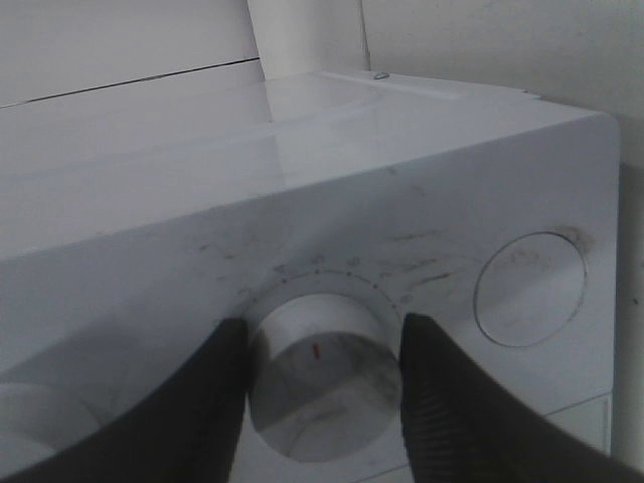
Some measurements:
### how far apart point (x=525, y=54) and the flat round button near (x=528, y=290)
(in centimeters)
10.2cm.

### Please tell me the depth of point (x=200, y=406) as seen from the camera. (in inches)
3.1in.

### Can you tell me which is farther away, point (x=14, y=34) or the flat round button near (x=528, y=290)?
Point (x=14, y=34).

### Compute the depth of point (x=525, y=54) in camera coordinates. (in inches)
7.8in.

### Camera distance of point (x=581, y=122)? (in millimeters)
137mm.

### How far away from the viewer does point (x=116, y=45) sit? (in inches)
31.2in.

